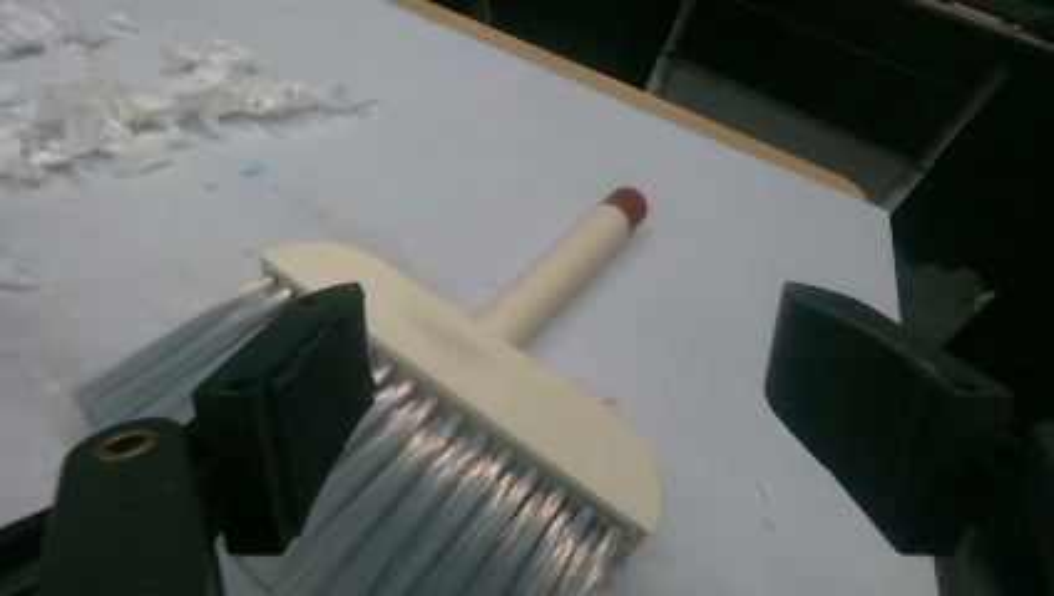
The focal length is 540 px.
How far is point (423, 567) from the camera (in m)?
0.141
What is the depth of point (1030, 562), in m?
0.056
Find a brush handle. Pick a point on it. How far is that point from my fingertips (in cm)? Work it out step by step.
Where the fingertips would meet: pixel (569, 329), depth ≈ 11.2 cm
Brush handle: pixel (558, 274), depth ≈ 24.2 cm
Forward = object depth - fingertip depth = 24.2 - 11.2 = 13.0 cm
Right of the fingertips ≈ 0.5 cm
Down from the fingertips ≈ -1.7 cm
Total distance = √(forward² + right² + down²) = √(13.0² + 0.5² + (-1.7)²) = 13.1 cm
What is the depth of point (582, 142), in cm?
37.0
